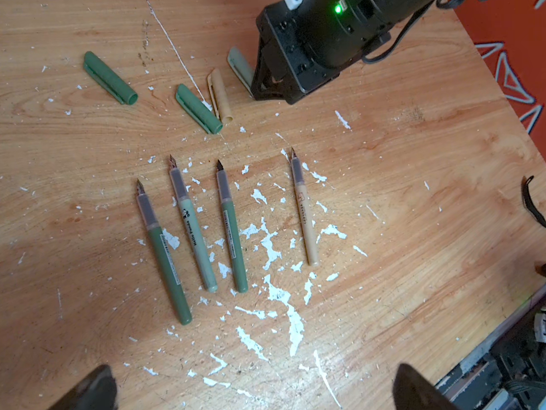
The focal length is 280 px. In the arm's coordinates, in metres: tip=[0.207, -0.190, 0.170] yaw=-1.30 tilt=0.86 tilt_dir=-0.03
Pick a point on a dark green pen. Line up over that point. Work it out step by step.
Dark green pen: pixel (165, 259)
Where the gripper would land: (189, 349)
Error right in the image ≈ -0.025 m
Error up in the image ≈ 0.066 m
Image right, in the arm's axes = (cos(yaw), sin(yaw)) = (cos(-1.30), sin(-1.30)) = (0.267, -0.964)
Image up, in the arm's axes = (-sin(yaw), cos(yaw)) = (0.964, 0.267)
Move = error right × image right + error up × image up = -0.025 × (0.267, -0.964) + 0.066 × (0.964, 0.267) = (0.057, 0.042) m
Goal = tip + move = (0.207, -0.190) + (0.057, 0.042) = (0.264, -0.148) m
Length of the move = √(0.057² + 0.042²) = 0.071 m
Lined up already (within 0.02 m)? 0.071 ≥ 0.02, so no
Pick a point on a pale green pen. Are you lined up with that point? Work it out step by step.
Pale green pen: pixel (195, 232)
Where the gripper would land: (189, 349)
Error right in the image ≈ -0.002 m
Error up in the image ≈ 0.091 m
Image right, in the arm's axes = (cos(yaw), sin(yaw)) = (cos(-1.30), sin(-1.30)) = (0.267, -0.964)
Image up, in the arm's axes = (-sin(yaw), cos(yaw)) = (0.964, 0.267)
Move = error right × image right + error up × image up = -0.002 × (0.267, -0.964) + 0.091 × (0.964, 0.267) = (0.087, 0.026) m
Goal = tip + move = (0.207, -0.190) + (0.087, 0.026) = (0.294, -0.164) m
Length of the move = √(0.087² + 0.026²) = 0.091 m
Lined up (within 0.02 m)? 0.091 ≥ 0.02, so no
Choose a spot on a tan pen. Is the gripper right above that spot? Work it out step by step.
Tan pen: pixel (304, 215)
Where the gripper would land: (189, 349)
Error right in the image ≈ 0.108 m
Error up in the image ≈ 0.117 m
Image right, in the arm's axes = (cos(yaw), sin(yaw)) = (cos(-1.30), sin(-1.30)) = (0.267, -0.964)
Image up, in the arm's axes = (-sin(yaw), cos(yaw)) = (0.964, 0.267)
Move = error right × image right + error up × image up = 0.108 × (0.267, -0.964) + 0.117 × (0.964, 0.267) = (0.142, -0.073) m
Goal = tip + move = (0.207, -0.190) + (0.142, -0.073) = (0.349, -0.263) m
Length of the move = √(0.142² + (-0.073)²) = 0.160 m
Lined up (within 0.02 m)? 0.160 ≥ 0.02, so no
